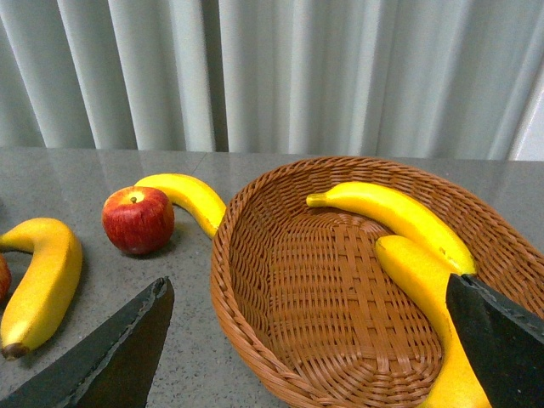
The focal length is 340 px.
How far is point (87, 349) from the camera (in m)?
0.069
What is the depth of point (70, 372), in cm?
6.3
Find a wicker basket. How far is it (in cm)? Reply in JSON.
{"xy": [310, 312], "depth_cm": 28.7}
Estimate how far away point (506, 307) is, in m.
0.079
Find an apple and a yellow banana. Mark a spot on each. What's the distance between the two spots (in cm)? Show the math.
Apple: at (137, 212), depth ≈ 34.3 cm
Yellow banana: at (393, 208), depth ≈ 36.8 cm
Gap across the image ≈ 27.0 cm
Depth gap = 36.8 - 34.3 = 2.5 cm
Distance = √(gap across the image² + depth gap²) = √(27.0² + 2.5²) = 27.1 cm
